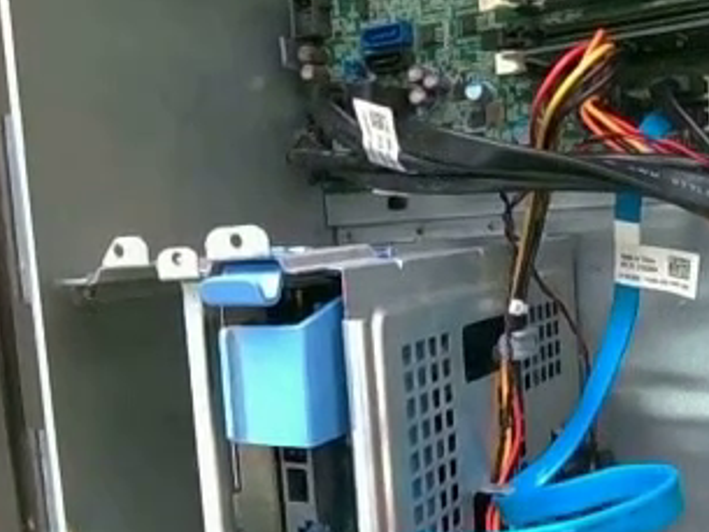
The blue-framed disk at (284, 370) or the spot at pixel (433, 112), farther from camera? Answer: spot at pixel (433, 112)
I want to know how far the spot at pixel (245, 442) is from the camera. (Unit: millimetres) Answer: 203
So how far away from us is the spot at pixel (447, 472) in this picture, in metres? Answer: 0.232
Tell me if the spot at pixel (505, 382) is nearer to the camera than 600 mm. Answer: yep
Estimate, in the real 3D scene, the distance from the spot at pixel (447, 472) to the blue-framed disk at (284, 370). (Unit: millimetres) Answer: 60
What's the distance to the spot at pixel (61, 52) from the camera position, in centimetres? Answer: 23.7
